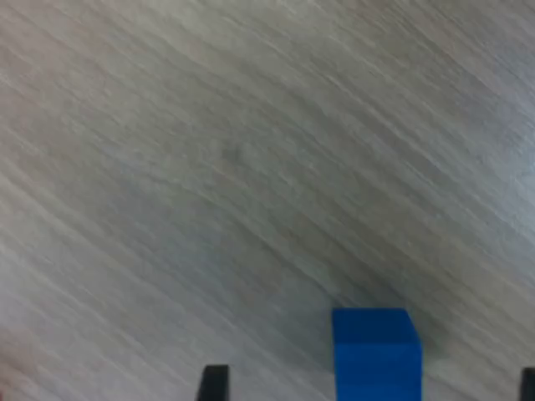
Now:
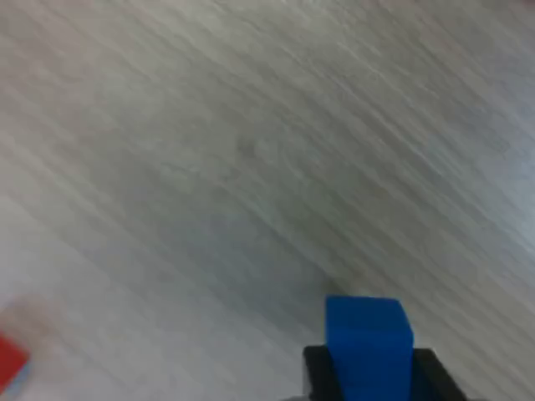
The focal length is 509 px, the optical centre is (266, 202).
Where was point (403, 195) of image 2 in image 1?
[406, 198]
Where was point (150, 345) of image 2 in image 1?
[135, 379]
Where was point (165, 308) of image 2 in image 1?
[150, 337]
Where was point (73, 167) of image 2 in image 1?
[43, 184]
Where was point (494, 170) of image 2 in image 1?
[505, 166]
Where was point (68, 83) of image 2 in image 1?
[34, 92]
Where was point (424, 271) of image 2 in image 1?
[434, 282]
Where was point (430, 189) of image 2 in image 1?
[436, 191]
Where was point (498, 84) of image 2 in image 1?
[504, 72]
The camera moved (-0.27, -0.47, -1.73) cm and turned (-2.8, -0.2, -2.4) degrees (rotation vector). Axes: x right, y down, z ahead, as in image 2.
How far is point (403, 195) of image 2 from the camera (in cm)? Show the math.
Match in image 1: (406, 198)
Lens distortion: small
Corrected for the turn = (406, 198) rotated by (2.8, 0.2, 2.4) degrees = (409, 179)
Parallax in y = 179 - 195 = -16 px
Pixels from centre = 179 - 202 = -23 px
Depth = (focal length × move down - pixels from centre × move ahead) / parallax = (509 × (-0.47) - (-23) × (-1.73)) / (-16) = (-239.23 - 39.79) / (-16) = -279.02 / (-16) = 17.4 cm
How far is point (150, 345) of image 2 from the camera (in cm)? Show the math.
Match in image 1: (135, 379)
Lens distortion: small
Corrected for the turn = (135, 379) rotated by (2.8, 0.2, 2.4) degrees = (132, 346)
Parallax in x = 132 - 150 = -18 px
Pixels from centre = 132 - 266 = -134 px
Depth = (focal length × move right - pixels from centre × move ahead) / parallax = (509 × (-0.27) - (-134) × (-1.73)) / (-18) = (-137.43 - 231.82) / (-18) = -369.25 / (-18) = 20.5 cm
